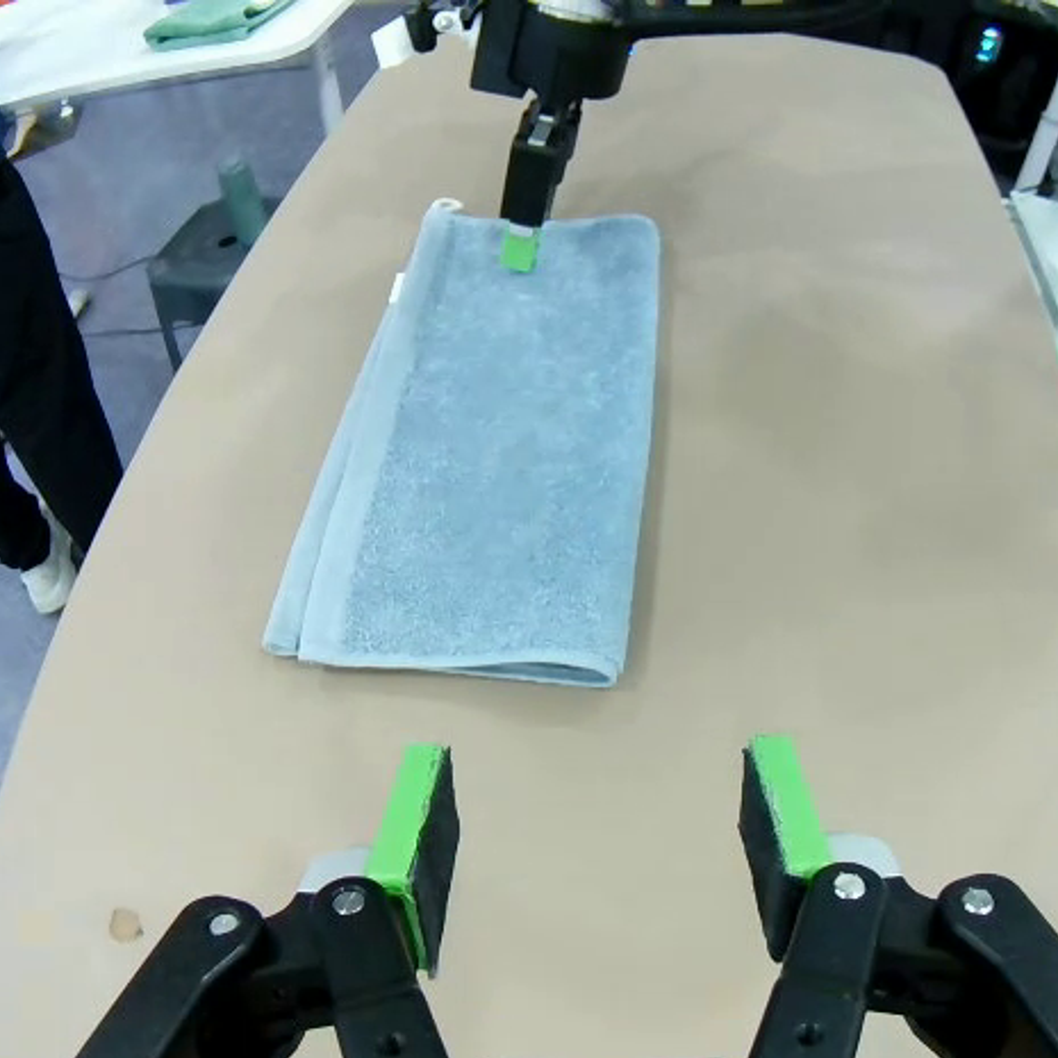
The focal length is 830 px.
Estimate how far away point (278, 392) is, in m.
0.483
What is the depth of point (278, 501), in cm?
43.8
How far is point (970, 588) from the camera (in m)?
0.414
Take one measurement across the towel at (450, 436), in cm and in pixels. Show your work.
True size ≈ 18.1 cm
Edges: (340, 424), (647, 460)
Size in pixels = √((647 − 340)² + (460 − 424)²) = 309 px
